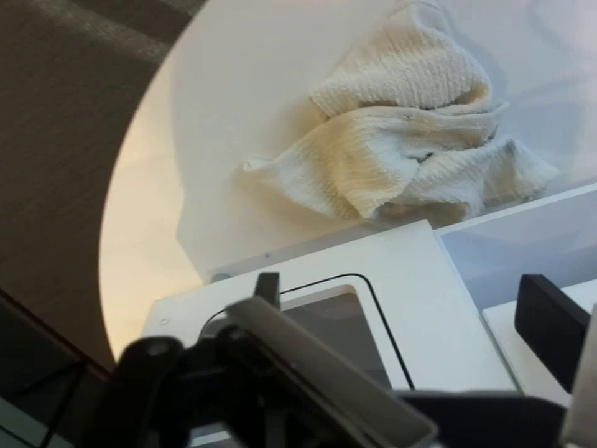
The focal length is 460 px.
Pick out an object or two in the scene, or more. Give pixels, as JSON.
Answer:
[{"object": "towel", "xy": [400, 134]}]

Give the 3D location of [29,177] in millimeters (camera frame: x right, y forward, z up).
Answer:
(-650, 1129, 112)

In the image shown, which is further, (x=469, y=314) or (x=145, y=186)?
(x=145, y=186)

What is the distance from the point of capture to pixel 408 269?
0.329 metres

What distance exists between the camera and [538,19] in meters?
0.335

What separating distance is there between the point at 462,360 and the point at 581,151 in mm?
244

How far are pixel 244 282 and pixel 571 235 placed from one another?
270 millimetres

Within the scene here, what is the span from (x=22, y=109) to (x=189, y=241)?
846mm

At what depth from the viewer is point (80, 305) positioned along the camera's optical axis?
132.1 cm

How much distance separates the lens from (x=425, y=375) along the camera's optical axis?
0.825 ft

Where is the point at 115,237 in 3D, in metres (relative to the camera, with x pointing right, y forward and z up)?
(-0.177, 0.449, -0.013)

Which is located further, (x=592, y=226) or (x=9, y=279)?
(x=9, y=279)

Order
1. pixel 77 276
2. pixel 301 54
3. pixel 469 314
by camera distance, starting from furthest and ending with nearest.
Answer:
pixel 77 276 → pixel 301 54 → pixel 469 314

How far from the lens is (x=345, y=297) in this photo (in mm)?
338

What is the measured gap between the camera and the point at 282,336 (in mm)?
103

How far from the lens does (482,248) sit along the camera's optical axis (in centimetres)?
36.9

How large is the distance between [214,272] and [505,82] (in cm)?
30.7

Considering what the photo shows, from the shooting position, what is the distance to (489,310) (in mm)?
276
